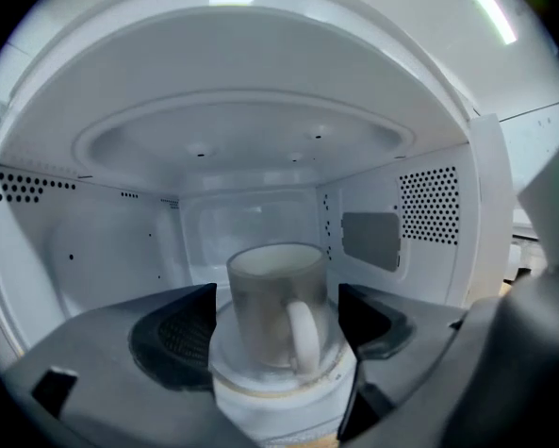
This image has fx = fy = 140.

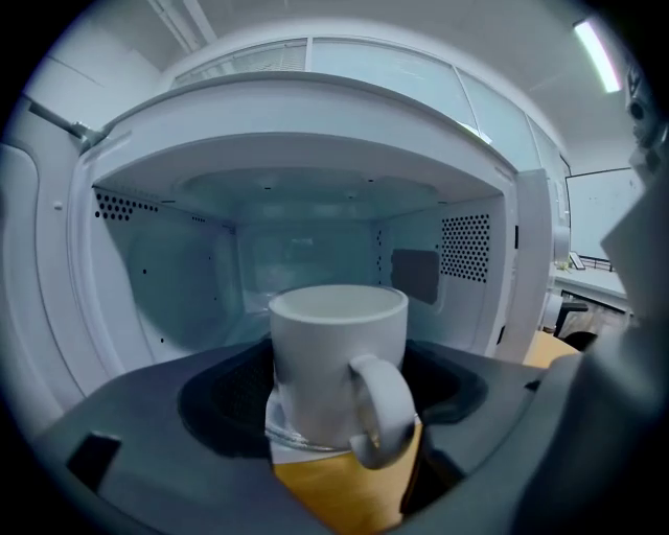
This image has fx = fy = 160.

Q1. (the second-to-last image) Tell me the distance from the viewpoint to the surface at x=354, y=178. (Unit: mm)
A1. About 186 millimeters from the camera.

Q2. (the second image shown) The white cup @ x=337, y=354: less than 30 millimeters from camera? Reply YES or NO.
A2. NO.

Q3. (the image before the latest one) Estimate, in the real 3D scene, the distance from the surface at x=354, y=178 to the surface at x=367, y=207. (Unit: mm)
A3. The distance is about 47 millimeters.

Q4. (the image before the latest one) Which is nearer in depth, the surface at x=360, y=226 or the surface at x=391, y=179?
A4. the surface at x=391, y=179

